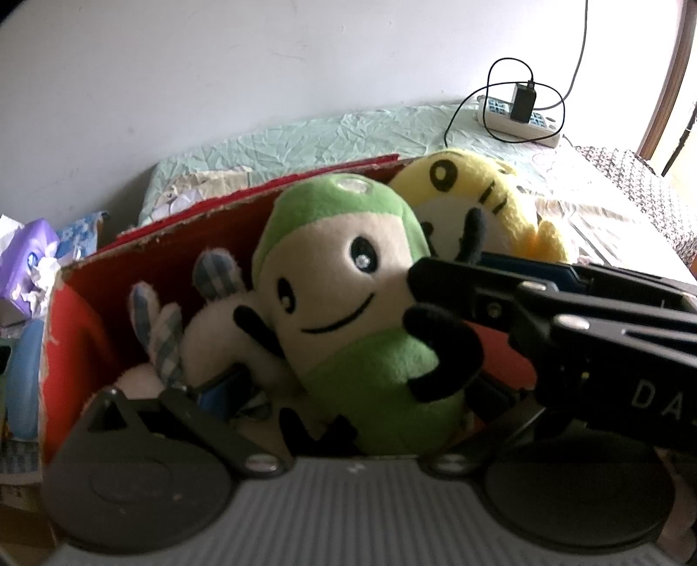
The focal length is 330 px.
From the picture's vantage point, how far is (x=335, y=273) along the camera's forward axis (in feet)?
0.362

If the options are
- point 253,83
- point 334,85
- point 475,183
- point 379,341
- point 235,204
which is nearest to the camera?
point 379,341

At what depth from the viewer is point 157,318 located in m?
0.145

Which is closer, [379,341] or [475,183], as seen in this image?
[379,341]

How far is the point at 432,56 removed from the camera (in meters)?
0.483

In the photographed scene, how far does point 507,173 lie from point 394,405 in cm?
13.1

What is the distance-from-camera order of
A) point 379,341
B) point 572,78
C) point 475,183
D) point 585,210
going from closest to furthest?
point 379,341, point 475,183, point 585,210, point 572,78

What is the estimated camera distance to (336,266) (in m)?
0.111

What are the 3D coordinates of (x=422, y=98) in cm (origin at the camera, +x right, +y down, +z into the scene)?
(12.4, -37.9, 55.3)

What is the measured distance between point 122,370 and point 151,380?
0.297 ft

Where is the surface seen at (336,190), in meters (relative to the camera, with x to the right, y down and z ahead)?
(-0.009, -0.039, 0.122)

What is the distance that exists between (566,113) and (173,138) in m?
0.963

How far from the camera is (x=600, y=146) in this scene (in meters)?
0.824

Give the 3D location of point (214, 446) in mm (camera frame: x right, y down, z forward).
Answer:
(-34, 36, 64)

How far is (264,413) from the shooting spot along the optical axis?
13.6 centimetres

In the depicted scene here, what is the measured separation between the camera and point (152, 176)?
430 mm

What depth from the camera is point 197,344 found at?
0.445 feet

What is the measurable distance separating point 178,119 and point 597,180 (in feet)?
2.394

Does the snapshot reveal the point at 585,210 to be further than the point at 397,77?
No

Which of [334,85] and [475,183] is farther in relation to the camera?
[334,85]

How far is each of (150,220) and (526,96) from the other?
62.0 cm

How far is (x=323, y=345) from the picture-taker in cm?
10.9

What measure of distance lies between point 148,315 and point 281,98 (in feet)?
1.540
